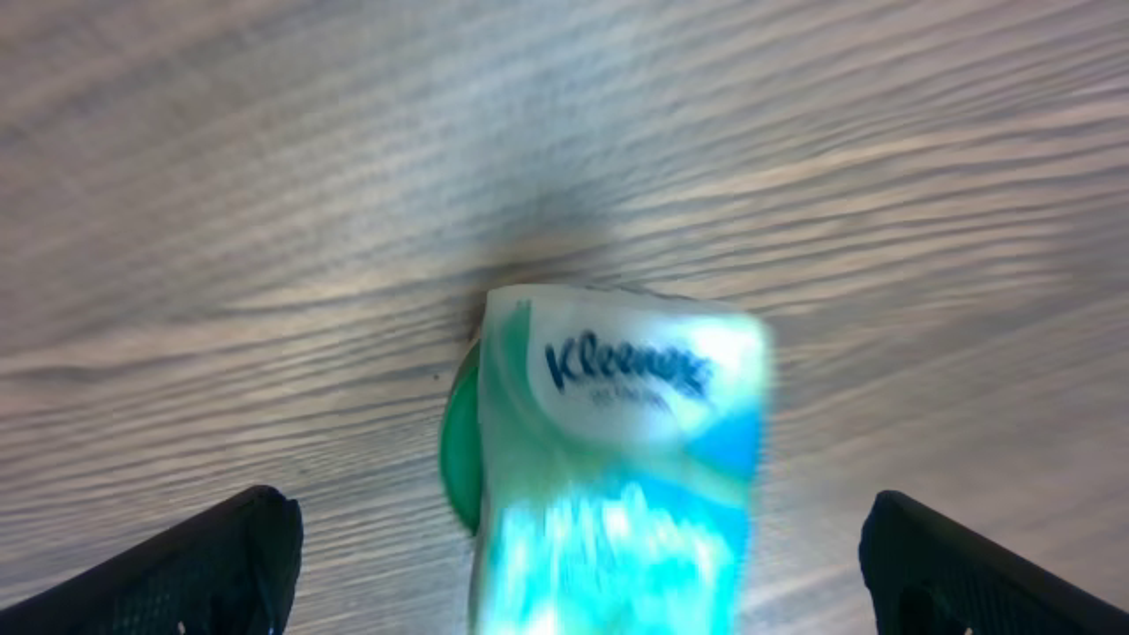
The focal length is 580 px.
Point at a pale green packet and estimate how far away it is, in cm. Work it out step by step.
Pixel: (621, 395)
Opposite edges: (482, 458), (755, 465)
Size in the image = sqrt((755 - 482)^2 + (465 - 458)^2) = 273 px
True size ≈ 5.0 cm
Depth = focal length * true size / size in the image = 580 * 5.0 / 273 = 10.6 cm
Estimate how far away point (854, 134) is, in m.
0.206
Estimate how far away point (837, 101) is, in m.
0.203
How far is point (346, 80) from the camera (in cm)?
19.2
